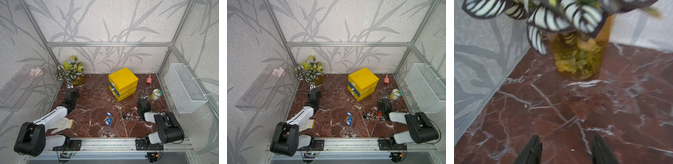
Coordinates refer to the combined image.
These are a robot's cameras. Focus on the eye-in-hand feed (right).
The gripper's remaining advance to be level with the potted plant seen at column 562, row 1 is 10.5 cm.
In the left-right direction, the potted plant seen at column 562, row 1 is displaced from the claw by 0.4 cm left.
